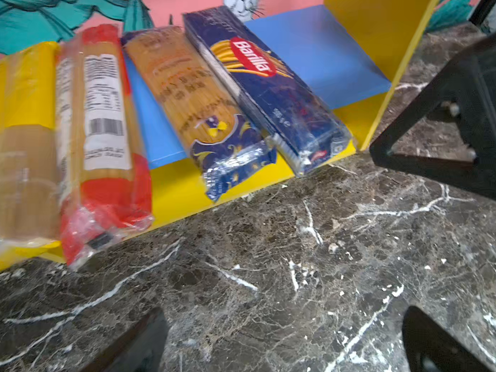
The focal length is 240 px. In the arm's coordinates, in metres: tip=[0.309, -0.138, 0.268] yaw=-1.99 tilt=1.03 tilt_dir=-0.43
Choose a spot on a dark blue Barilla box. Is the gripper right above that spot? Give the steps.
Dark blue Barilla box: pixel (269, 82)
Spot straight below the gripper: (278, 337)
Error right in the image ≈ -0.010 m
Error up in the image ≈ 0.211 m
Image right, in the arm's axes = (cos(yaw), sin(yaw)) = (cos(-1.99), sin(-1.99)) = (-0.407, -0.913)
Image up, in the arm's axes = (-sin(yaw), cos(yaw)) = (0.913, -0.407)
Move = error right × image right + error up × image up = -0.010 × (-0.407, -0.913) + 0.211 × (0.913, -0.407) = (0.197, -0.077) m
Goal = tip + move = (0.309, -0.138) + (0.197, -0.077) = (0.506, -0.215) m
Length of the move = √(0.197² + (-0.077)²) = 0.212 m
Lined up (within 0.02 m)? 0.212 ≥ 0.02, so no
